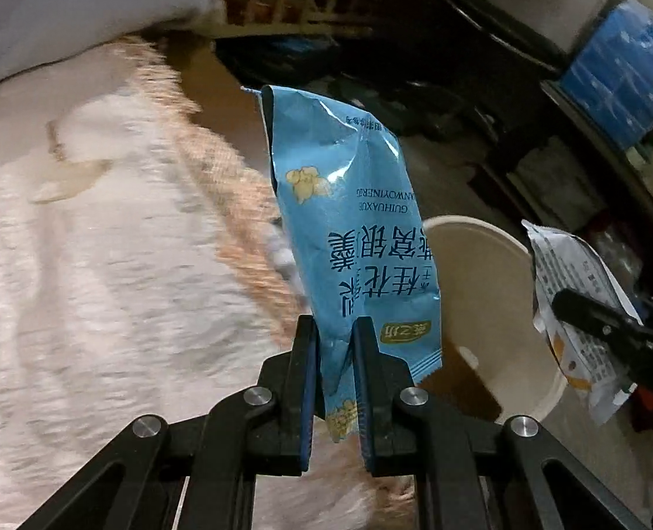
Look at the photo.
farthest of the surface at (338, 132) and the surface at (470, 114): The surface at (470, 114).
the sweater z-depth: No sweater in view.
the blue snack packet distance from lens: 10.4 cm.
